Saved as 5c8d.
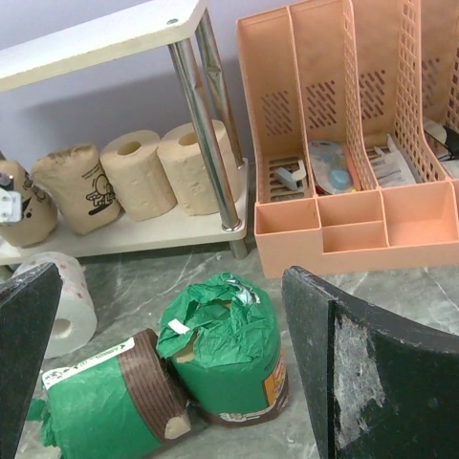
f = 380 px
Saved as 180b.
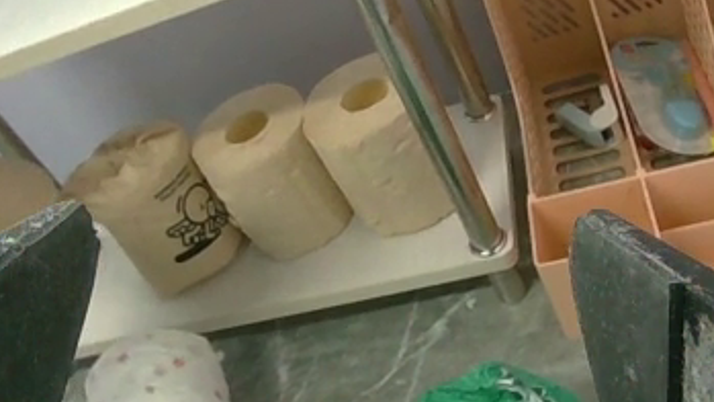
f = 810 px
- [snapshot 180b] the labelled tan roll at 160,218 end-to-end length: 0.150 metres
